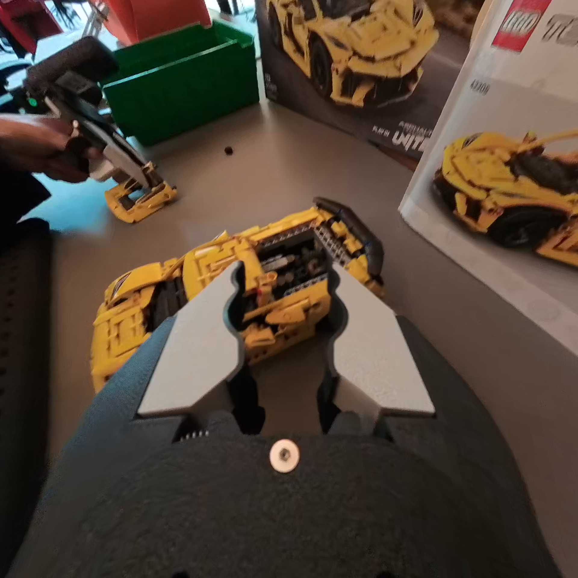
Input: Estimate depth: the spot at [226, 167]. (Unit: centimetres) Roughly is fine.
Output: Roughly 41 centimetres from the viewpoint.
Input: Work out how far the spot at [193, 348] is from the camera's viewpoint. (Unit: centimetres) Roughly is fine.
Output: The spot at [193, 348] sits about 8 centimetres away.
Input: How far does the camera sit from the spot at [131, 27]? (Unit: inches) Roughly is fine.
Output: The camera is 29 inches from the spot at [131, 27].
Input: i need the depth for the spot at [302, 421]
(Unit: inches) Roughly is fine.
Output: I'd say 8 inches.
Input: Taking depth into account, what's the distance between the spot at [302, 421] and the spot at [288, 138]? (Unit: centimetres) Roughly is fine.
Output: It's about 44 centimetres.
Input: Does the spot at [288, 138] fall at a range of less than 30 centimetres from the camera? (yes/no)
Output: No.
